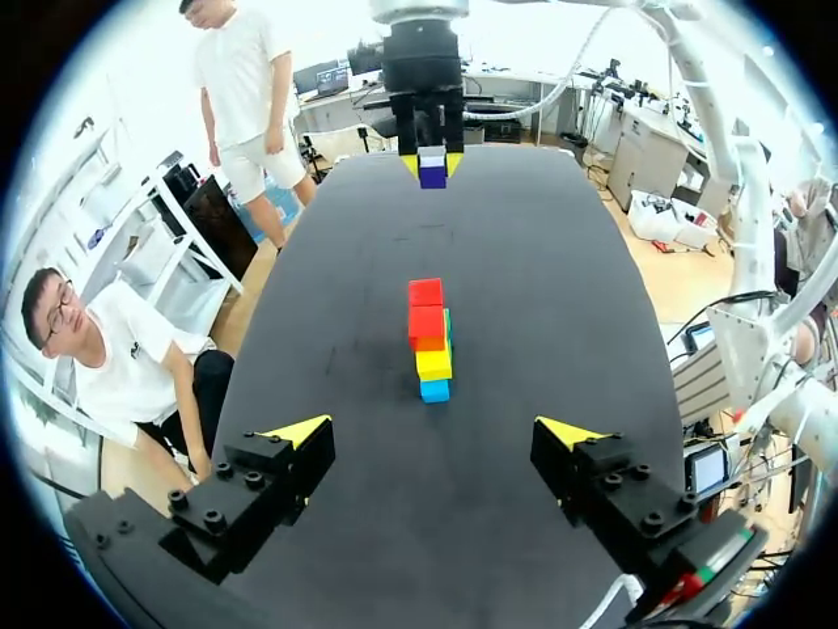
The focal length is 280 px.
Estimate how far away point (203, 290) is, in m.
1.376
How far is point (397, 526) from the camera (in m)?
0.241
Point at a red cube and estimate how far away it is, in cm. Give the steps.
Pixel: (423, 291)
Edges: (409, 292), (441, 292)
Span in pixels = 441 - 409 = 32 px
Actual span ≈ 3.0 cm
Depth = focal length × actual span / span in pixels = 280 × 3.0 / 32 = 26.2 cm
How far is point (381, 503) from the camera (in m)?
0.256
